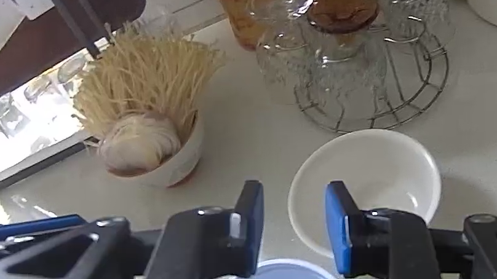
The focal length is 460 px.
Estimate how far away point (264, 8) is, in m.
0.417
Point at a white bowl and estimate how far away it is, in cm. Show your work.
Pixel: (387, 169)
Endpoints: (288, 212), (435, 162)
Apparent size = sqrt((435 - 288)**2 + (212 - 162)**2) = 155 px
Actual size ~ 12.2 cm
Distance = focal length * actual size / apparent size = 460 * 12.2 / 155 = 36.2 cm
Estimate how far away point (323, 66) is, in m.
0.404
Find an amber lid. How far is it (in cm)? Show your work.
Pixel: (339, 11)
Endpoints: (307, 11), (377, 11)
Apparent size = 377 - 307 = 70 px
Actual size ~ 5.9 cm
Distance = focal length * actual size / apparent size = 460 * 5.9 / 70 = 38.8 cm
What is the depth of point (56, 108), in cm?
61.2
